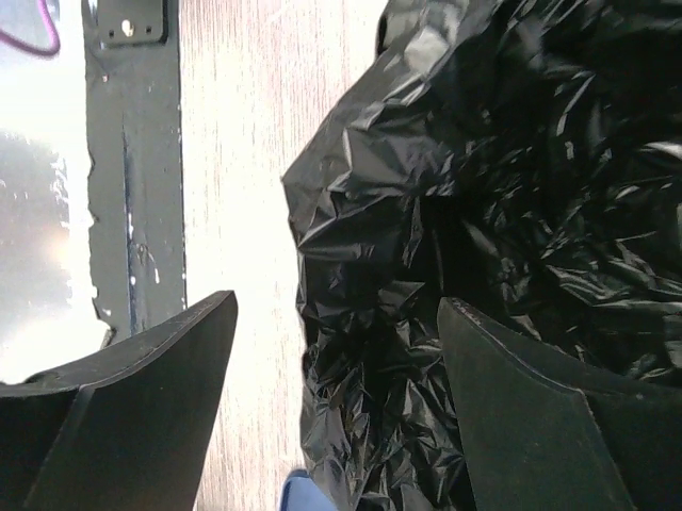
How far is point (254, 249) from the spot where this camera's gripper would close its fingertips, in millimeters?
269

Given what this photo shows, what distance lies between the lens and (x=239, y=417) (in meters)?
0.416

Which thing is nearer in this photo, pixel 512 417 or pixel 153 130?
pixel 512 417

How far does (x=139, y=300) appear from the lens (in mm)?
425

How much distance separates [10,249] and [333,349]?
1.534ft

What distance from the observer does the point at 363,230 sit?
13.6 cm

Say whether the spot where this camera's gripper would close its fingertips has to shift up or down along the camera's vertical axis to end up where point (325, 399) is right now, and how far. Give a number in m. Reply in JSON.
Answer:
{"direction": "down", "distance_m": 0.032}

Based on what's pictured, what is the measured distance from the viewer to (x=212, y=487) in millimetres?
425

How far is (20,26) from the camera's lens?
430 mm

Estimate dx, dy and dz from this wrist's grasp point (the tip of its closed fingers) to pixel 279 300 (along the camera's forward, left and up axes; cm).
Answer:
(25.4, 5.8, -2.6)

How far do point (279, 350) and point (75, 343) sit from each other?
0.735 feet

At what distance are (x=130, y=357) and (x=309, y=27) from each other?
0.378 metres

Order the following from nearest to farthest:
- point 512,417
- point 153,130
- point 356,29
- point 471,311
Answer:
1. point 512,417
2. point 471,311
3. point 356,29
4. point 153,130

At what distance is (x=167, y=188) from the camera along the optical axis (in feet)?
1.360

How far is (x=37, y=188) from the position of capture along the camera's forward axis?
43.5 cm

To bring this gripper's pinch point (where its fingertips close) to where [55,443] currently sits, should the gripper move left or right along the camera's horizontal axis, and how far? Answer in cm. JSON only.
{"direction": "left", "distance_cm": 3.8}

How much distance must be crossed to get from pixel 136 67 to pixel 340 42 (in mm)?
205

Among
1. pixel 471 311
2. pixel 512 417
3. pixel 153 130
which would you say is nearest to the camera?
pixel 512 417

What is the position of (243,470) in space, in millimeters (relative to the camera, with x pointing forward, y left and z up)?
(418, 100, -217)

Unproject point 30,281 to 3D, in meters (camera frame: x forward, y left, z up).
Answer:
(0.443, 0.335, -0.029)

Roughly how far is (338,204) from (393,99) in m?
0.035

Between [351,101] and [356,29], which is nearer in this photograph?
[351,101]

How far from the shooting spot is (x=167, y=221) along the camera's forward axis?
41.7 centimetres

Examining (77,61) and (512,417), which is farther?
(77,61)

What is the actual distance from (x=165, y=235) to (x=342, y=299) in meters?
0.332

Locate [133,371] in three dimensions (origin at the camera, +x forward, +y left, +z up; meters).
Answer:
(0.081, 0.041, -0.023)

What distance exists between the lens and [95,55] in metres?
0.416
